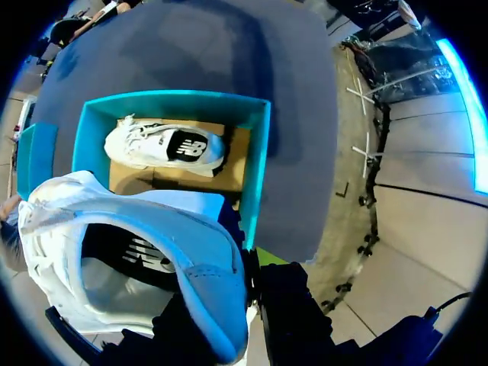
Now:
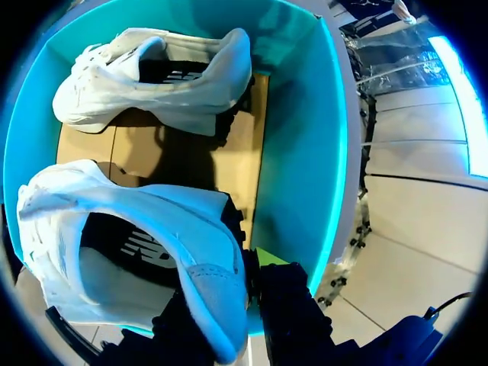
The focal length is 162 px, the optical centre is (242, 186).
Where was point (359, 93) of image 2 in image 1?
[373, 101]
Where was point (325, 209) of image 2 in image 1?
[249, 226]
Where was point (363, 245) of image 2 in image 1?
[370, 253]
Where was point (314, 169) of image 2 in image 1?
[250, 206]
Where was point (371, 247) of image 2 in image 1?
[377, 255]
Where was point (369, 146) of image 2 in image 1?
[380, 156]
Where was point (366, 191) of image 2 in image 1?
[375, 200]
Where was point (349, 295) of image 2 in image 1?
[352, 302]
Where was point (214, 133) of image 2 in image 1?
[212, 175]
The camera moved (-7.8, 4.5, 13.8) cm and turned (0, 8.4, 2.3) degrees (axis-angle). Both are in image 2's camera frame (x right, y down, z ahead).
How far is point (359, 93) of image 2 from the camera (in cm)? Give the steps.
Match in image 1: (373, 101)
Lens distortion: too large to triangulate
Depth ~ 123.4 cm
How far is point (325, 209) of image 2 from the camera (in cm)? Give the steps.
Match in image 1: (249, 226)
Lens distortion: too large to triangulate
Depth ~ 9.6 cm
